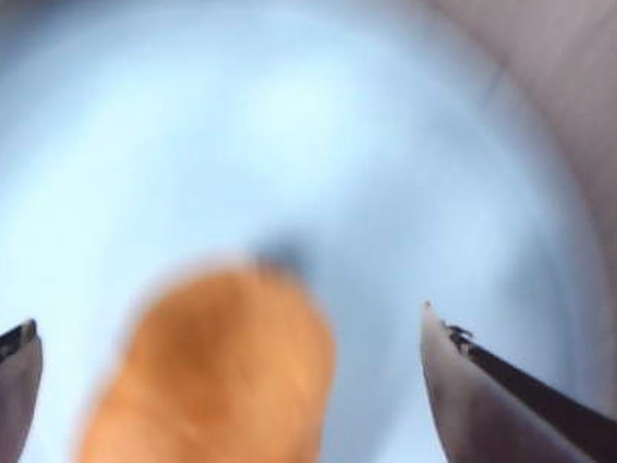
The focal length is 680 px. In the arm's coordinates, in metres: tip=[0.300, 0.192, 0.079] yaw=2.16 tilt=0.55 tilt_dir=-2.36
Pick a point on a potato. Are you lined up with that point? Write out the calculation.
Potato: pixel (208, 421)
Where the gripper would land: (243, 337)
Gap right in the image ≈ -0.008 m
Gap up in the image ≈ -0.019 m
Image right, in the arm's axes = (cos(yaw), sin(yaw)) = (cos(2.16), sin(2.16)) = (-0.556, 0.831)
Image up, in the arm's axes = (-sin(yaw), cos(yaw)) = (-0.831, -0.556)
Move = gap right × image right + gap up × image up = -0.008 × (-0.556, 0.831) + (-0.019) × (-0.831, -0.556) = (0.020, 0.004) m
Goal = tip + move = (0.300, 0.192) + (0.020, 0.004) = (0.320, 0.196) m
Distance to move = √(0.020² + 0.004²) = 0.02040 m
Lined up (within 0.02 m)? 0.02040 ≥ 0.02, so no
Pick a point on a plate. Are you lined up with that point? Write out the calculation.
Plate: pixel (237, 134)
Where the gripper would land: (243, 337)
Gap right in the image ≈ -0.006 m
Gap up in the image ≈ 0.061 m
Image right, in the arm's axes = (cos(yaw), sin(yaw)) = (cos(2.16), sin(2.16)) = (-0.556, 0.831)
Image up, in the arm's axes = (-sin(yaw), cos(yaw)) = (-0.831, -0.556)
Move = gap right × image right + gap up × image up = -0.006 × (-0.556, 0.831) + 0.061 × (-0.831, -0.556) = (-0.047, -0.039) m
Goal = tip + move = (0.300, 0.192) + (-0.047, -0.039) = (0.253, 0.153) m
Distance to move = √((-0.047)² + (-0.039)²) = 0.061 m
Lined up (within 0.02 m)? 0.061 ≥ 0.02, so no
